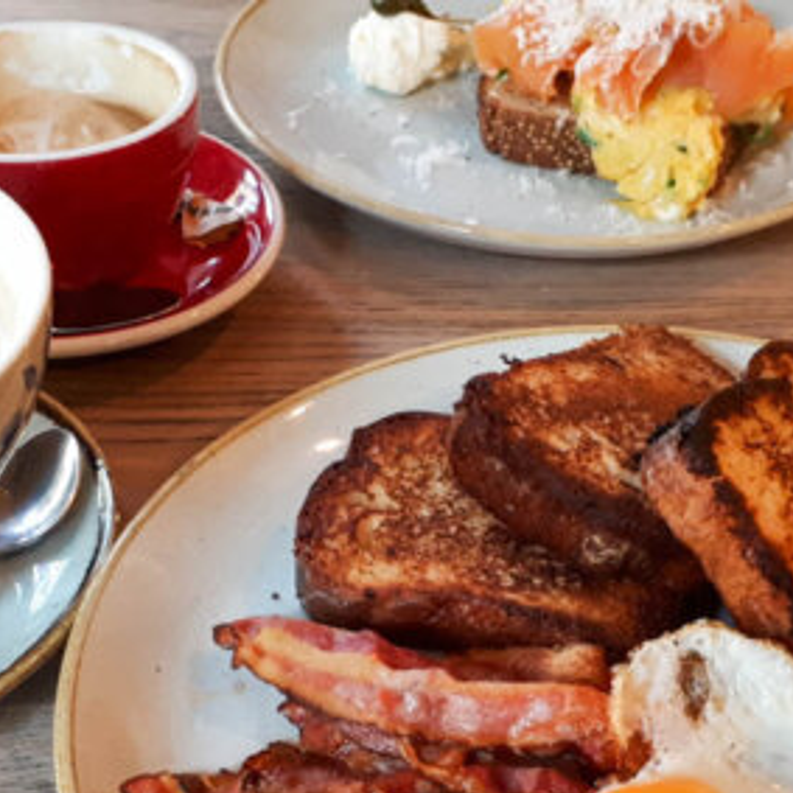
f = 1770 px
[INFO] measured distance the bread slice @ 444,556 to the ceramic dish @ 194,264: 0.160 m
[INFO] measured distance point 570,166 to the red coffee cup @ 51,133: 0.182 m
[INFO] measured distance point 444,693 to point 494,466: 0.075 m
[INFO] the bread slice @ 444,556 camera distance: 0.445 m
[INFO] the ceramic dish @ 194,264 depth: 0.550 m
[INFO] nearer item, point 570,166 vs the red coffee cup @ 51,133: the red coffee cup @ 51,133
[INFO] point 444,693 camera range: 0.406 m
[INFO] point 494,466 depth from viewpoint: 0.454 m
